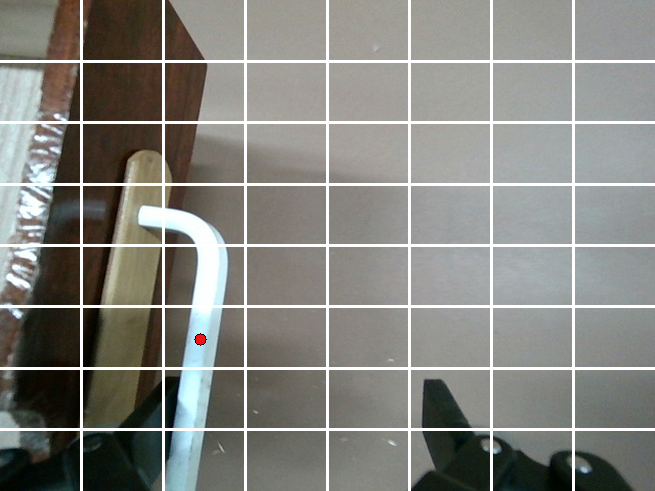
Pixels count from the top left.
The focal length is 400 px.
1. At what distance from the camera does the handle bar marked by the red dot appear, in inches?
5.5 in
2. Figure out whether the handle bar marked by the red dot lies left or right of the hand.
left
